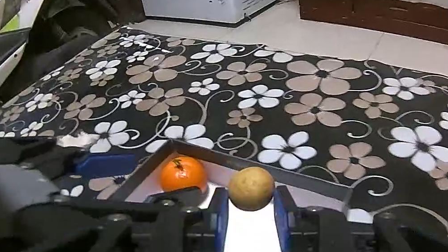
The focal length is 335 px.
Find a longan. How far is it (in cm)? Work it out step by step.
Position in the image: (251, 188)
Edge pixels: (251, 166), (251, 211)
Span in pixels = 211 − 166 = 45 px
Physical span ≈ 1.8 cm
Depth = focal length × physical span / span in pixels = 335 × 1.8 / 45 = 13.4 cm
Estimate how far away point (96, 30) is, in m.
1.34
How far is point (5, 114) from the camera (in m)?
0.49
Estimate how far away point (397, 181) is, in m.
0.28
